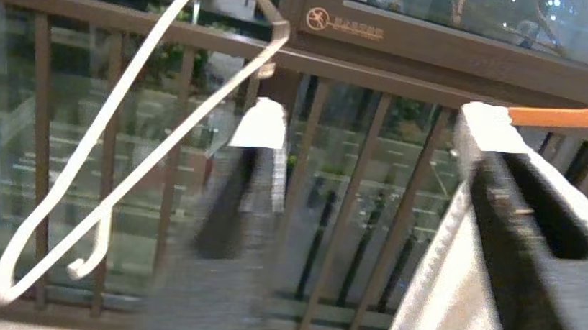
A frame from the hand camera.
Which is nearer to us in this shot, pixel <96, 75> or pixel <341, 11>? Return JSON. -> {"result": "pixel <341, 11>"}
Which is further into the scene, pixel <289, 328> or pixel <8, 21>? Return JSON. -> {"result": "pixel <289, 328>"}
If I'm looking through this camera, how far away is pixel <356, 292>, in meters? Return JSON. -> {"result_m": 1.229}
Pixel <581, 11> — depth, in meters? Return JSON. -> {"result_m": 0.785}
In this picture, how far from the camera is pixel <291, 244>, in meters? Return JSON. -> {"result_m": 1.147}
